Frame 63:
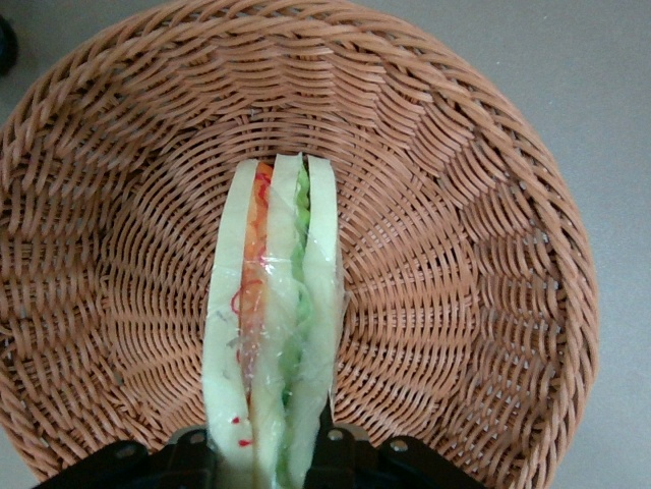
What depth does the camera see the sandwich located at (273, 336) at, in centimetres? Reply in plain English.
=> The sandwich located at (273, 336) is at a depth of 13.5 centimeters.
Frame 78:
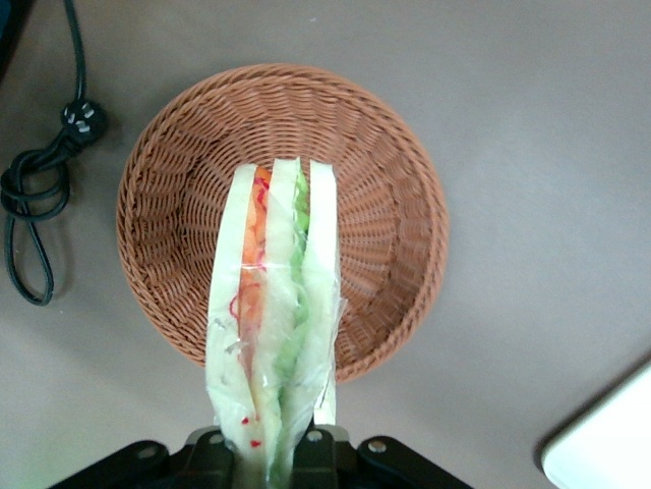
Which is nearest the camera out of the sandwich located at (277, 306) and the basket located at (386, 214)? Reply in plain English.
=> Looking at the sandwich located at (277, 306) and the basket located at (386, 214), the camera sits closer to the sandwich.
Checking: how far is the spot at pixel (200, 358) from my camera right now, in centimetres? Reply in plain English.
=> From the lens, the spot at pixel (200, 358) is about 37.8 centimeters away.
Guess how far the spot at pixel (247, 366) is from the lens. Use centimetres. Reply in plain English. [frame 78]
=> Along the camera's viewing axis, the spot at pixel (247, 366) is 12.9 centimeters out.
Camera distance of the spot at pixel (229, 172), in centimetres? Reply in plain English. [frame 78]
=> From where the picture was taken, the spot at pixel (229, 172) is about 37.4 centimeters away.
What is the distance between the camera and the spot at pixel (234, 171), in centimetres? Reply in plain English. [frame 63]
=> Measured from the camera, the spot at pixel (234, 171) is 20.6 centimeters away.
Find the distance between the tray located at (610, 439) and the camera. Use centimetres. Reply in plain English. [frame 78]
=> In camera coordinates, the tray located at (610, 439) has a depth of 43.8 centimeters.
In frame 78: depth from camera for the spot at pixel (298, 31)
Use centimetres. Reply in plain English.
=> From where the picture was taken, the spot at pixel (298, 31) is about 35.2 centimeters away.
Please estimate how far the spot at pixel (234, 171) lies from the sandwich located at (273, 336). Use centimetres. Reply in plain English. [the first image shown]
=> Measured point to point, the spot at pixel (234, 171) and the sandwich located at (273, 336) are 10.5 centimeters apart.
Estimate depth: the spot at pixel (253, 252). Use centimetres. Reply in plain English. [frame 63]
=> From the lens, the spot at pixel (253, 252) is about 15.2 centimeters away.
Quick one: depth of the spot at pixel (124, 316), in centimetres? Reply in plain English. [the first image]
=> The estimated depth of the spot at pixel (124, 316) from the camera is 22.9 centimeters.
